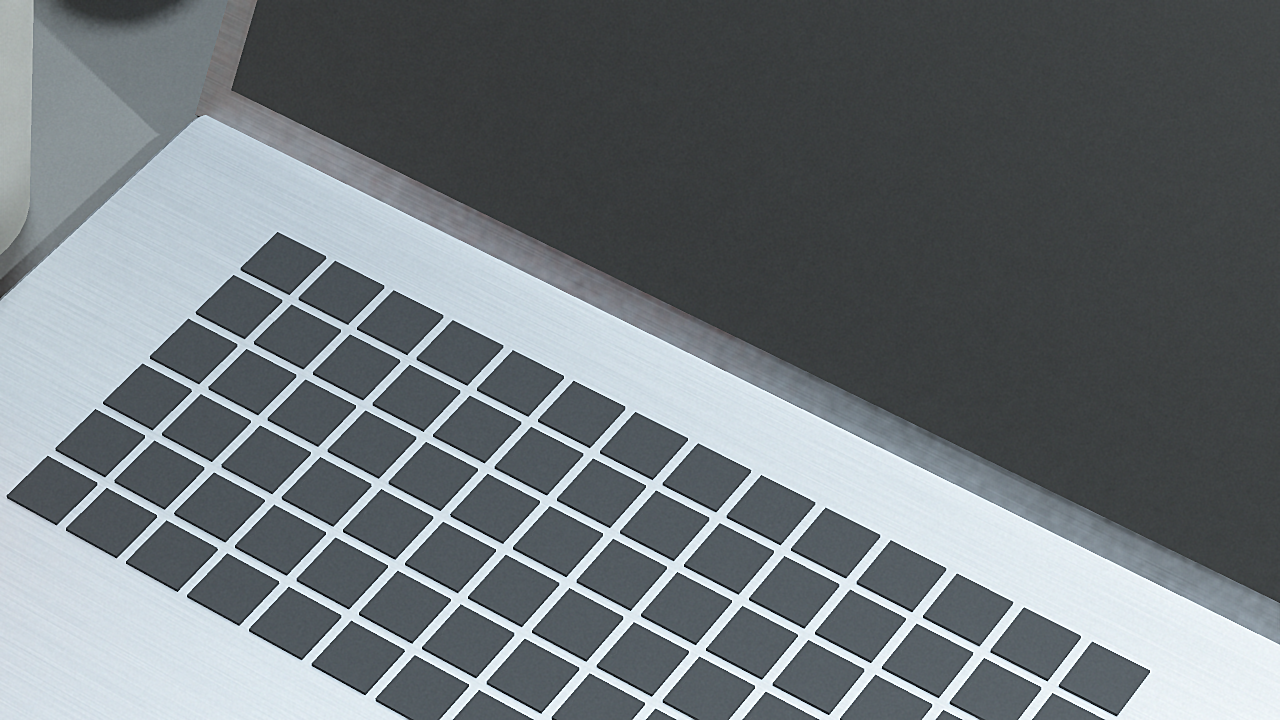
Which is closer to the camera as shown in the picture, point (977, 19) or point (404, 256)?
point (977, 19)

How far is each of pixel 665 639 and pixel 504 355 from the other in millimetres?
103

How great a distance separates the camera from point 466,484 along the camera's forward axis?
3.367 ft

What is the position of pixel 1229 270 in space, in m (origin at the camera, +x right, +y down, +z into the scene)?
(0.141, -0.021, 0.983)

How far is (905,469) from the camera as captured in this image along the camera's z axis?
40.55 inches

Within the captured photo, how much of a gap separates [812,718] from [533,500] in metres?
0.096

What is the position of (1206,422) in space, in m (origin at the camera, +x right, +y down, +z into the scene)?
(0.137, 0.015, 0.992)

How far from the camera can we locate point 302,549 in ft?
3.315

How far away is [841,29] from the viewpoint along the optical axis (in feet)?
3.351

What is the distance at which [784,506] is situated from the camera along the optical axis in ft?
3.348

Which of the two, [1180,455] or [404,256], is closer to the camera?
[1180,455]

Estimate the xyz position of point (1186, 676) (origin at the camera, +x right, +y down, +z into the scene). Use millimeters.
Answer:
(131, 76, 986)

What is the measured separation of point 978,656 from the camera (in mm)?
990

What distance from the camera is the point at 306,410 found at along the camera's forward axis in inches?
41.01

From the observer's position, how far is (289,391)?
3.436ft

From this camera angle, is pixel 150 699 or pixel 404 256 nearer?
pixel 150 699

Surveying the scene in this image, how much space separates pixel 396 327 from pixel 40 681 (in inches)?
5.54

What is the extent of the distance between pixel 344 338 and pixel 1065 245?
191mm

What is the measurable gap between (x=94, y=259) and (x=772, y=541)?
0.201m

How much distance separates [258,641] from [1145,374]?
8.84 inches

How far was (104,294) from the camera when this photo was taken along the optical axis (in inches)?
42.14
